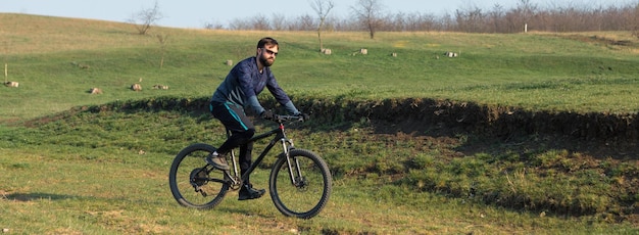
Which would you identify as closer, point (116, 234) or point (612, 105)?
point (116, 234)

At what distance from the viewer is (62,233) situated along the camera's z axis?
6602mm

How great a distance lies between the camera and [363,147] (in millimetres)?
13016

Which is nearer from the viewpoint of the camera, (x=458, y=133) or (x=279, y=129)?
(x=279, y=129)

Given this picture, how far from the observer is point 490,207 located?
9.34 m

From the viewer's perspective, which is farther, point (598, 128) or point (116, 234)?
point (598, 128)

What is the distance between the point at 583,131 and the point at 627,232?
10.8ft

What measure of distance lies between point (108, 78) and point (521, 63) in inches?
917

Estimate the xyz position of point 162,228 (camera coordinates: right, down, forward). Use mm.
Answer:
(-1603, 1133, 7285)

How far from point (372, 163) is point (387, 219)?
11.4ft

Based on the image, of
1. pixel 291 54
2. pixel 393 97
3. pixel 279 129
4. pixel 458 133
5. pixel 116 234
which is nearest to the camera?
pixel 116 234

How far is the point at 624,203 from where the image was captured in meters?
8.72

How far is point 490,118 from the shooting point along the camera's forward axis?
40.4ft

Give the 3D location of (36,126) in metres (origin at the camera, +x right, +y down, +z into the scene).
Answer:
(-8.20, 0.25, 20.61)

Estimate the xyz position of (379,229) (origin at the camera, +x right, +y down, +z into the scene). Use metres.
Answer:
(0.65, 1.21, 7.73)

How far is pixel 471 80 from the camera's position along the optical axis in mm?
34625

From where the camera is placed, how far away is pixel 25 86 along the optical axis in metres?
35.5

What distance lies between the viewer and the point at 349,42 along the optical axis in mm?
57625

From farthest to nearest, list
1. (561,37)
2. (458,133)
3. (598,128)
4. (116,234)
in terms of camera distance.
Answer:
1. (561,37)
2. (458,133)
3. (598,128)
4. (116,234)

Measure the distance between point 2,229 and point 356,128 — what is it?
8661mm

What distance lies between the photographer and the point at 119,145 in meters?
17.0

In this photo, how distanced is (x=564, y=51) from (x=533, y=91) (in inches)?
1459

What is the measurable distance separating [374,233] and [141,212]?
270 cm
